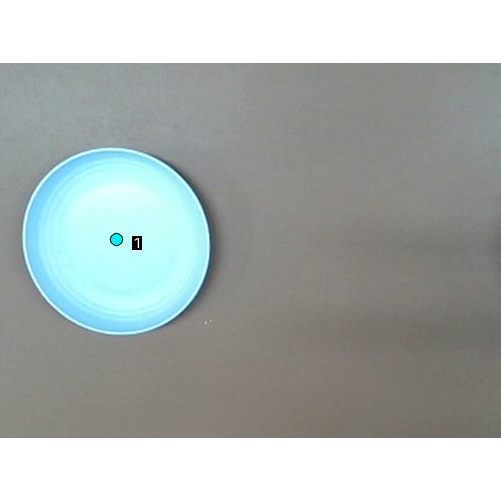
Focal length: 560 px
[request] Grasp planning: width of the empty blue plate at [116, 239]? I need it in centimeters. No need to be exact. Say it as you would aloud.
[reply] Twenty centimetres
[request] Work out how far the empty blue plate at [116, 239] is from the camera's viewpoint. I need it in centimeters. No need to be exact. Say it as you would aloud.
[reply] Sixty-one centimetres
